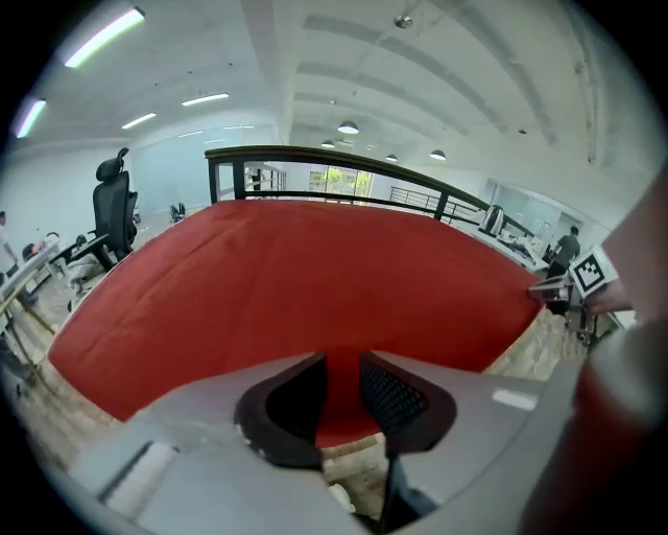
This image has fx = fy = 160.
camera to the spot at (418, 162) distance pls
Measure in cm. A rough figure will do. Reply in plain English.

Relative to the camera, the spot at (418, 162) sits at a depth of 554 centimeters.

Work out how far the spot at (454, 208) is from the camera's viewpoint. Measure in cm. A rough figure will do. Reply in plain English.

Measured from the camera, the spot at (454, 208) is 466 centimeters away.

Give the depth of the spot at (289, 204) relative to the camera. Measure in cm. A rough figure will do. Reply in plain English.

The distance between the lens and the spot at (289, 204) is 61 centimeters.

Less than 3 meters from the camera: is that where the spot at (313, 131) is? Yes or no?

no

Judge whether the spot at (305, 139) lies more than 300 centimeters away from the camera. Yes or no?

yes

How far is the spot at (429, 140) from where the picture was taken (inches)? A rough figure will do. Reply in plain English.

Along the camera's viewing axis, the spot at (429, 140) is 179 inches out.

